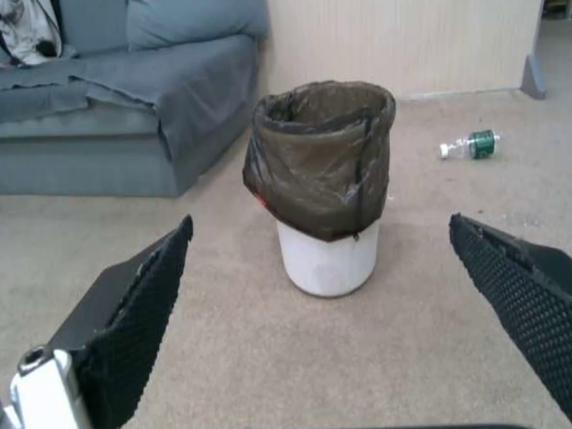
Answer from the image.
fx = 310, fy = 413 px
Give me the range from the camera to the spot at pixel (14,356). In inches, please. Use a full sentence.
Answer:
The range from the camera to the spot at pixel (14,356) is 22.8 inches.
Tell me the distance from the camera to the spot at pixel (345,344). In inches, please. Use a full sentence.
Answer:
The distance from the camera to the spot at pixel (345,344) is 19.7 inches.
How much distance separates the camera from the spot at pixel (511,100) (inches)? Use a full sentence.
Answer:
Measured from the camera, the spot at pixel (511,100) is 51.9 inches away.
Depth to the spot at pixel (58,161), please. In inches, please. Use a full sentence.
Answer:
The distance between the lens and the spot at pixel (58,161) is 42.8 inches.
